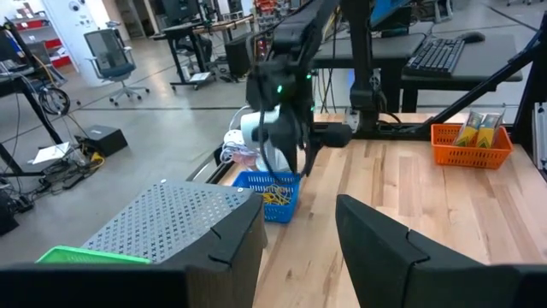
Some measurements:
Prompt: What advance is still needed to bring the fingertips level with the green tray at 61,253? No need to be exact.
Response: 18 cm.

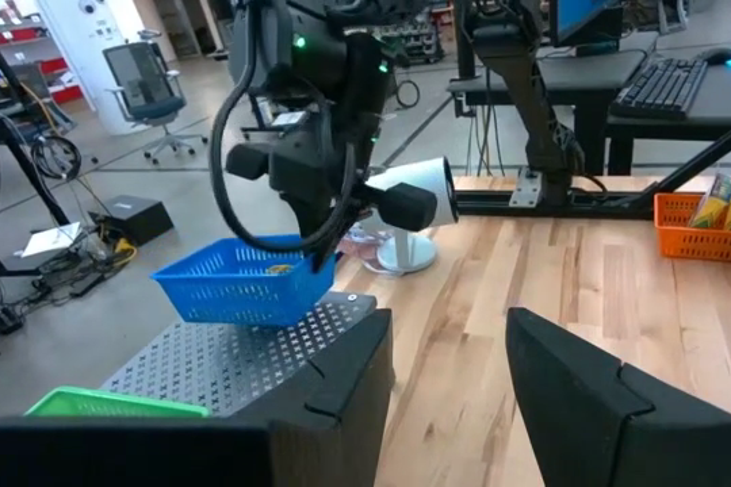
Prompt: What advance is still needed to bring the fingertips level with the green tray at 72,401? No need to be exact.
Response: 18 cm.

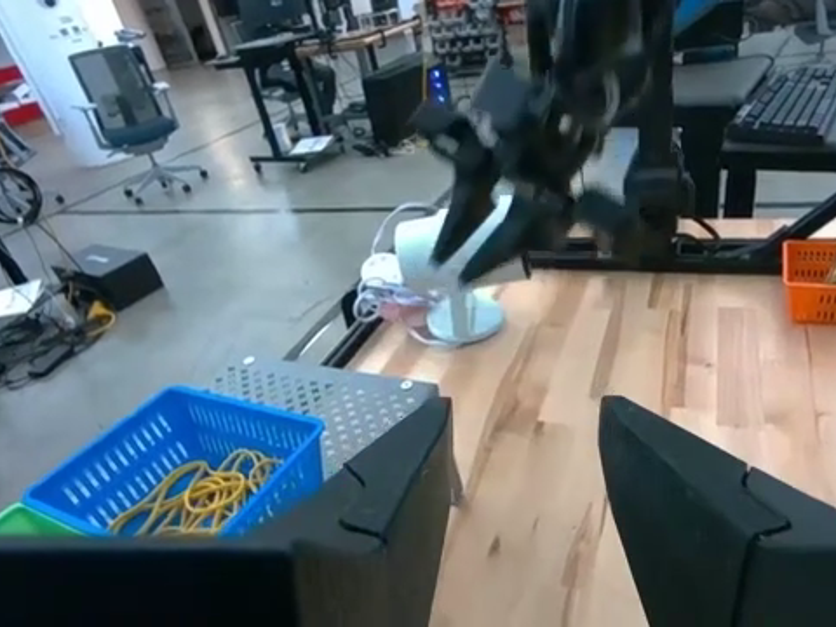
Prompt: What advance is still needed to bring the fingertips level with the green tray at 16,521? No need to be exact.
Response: 17 cm.

